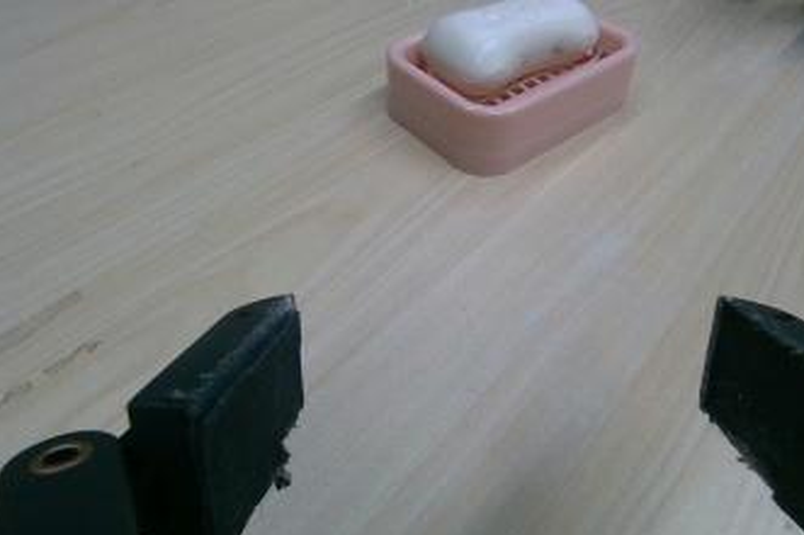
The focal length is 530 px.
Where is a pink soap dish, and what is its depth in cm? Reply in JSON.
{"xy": [494, 130], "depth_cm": 24.4}
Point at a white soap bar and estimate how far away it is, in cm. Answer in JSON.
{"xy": [508, 40], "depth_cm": 25.2}
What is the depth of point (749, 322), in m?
0.084
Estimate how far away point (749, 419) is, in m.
0.085
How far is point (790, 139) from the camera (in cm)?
29.3
